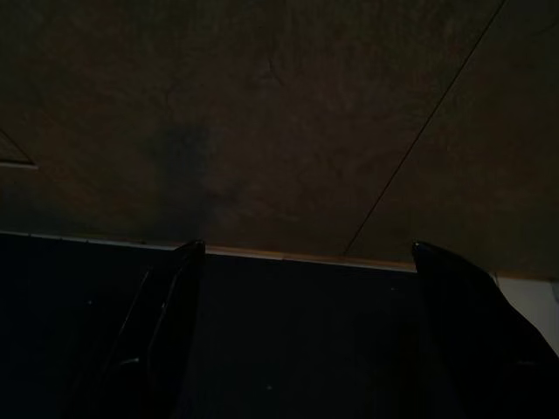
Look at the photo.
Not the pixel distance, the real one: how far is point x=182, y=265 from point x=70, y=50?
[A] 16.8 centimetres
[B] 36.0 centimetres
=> [B] 36.0 centimetres
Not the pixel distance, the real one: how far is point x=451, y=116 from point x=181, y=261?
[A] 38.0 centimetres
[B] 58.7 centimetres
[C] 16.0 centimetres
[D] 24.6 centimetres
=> [A] 38.0 centimetres
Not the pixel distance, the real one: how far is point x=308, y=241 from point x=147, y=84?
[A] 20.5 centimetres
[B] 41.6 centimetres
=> [B] 41.6 centimetres
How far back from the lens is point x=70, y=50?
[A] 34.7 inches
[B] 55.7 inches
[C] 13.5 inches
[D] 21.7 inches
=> [C] 13.5 inches
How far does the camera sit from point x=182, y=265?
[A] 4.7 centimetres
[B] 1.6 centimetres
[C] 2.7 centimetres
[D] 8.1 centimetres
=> [D] 8.1 centimetres
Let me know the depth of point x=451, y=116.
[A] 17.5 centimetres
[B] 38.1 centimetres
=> [B] 38.1 centimetres
